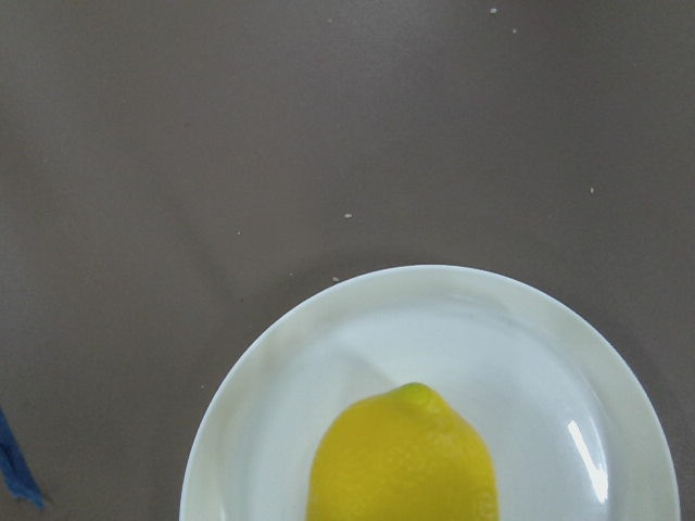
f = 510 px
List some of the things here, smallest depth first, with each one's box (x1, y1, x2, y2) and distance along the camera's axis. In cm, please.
1. blue tape: [0, 408, 45, 509], 19.3 cm
2. white plate: [180, 266, 680, 521], 19.5 cm

